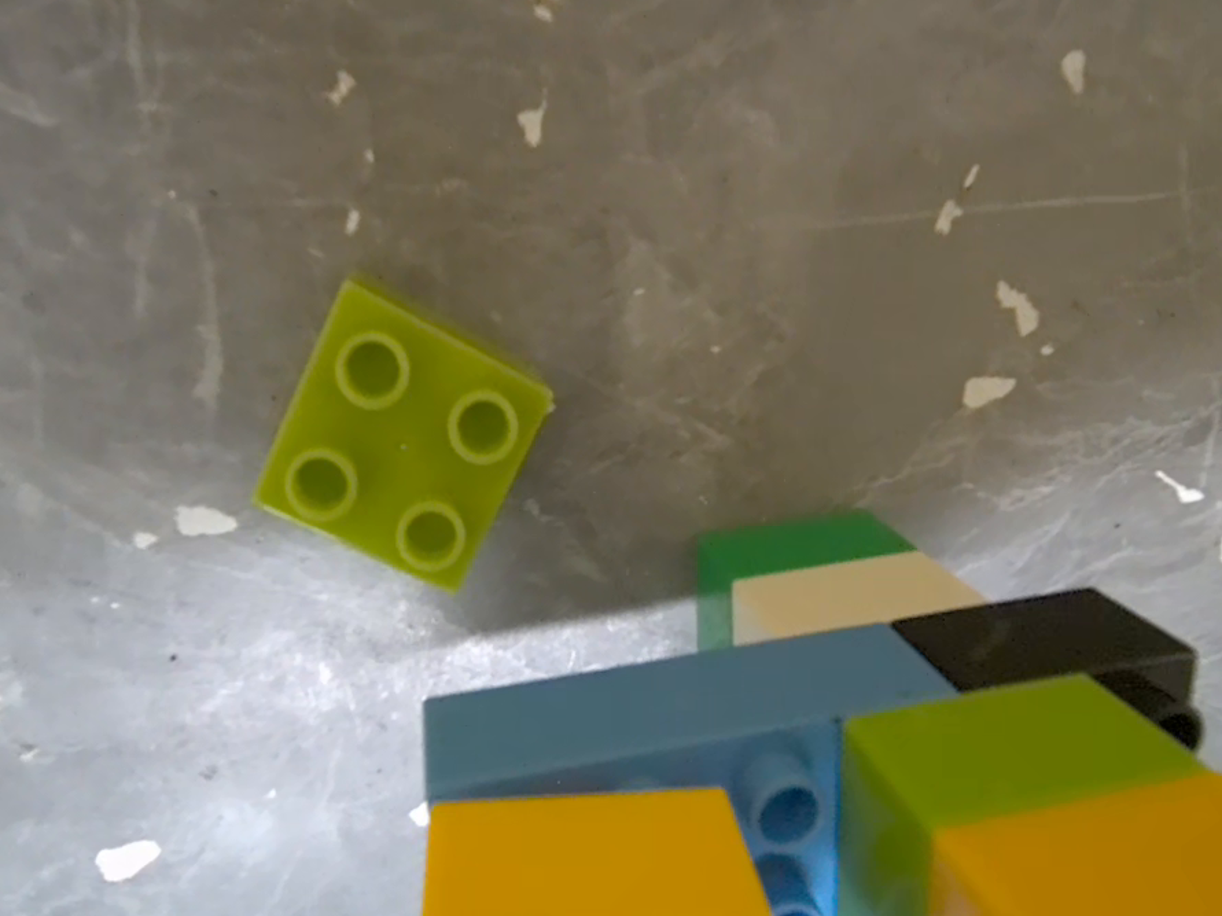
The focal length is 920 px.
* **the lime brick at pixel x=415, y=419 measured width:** 31 mm
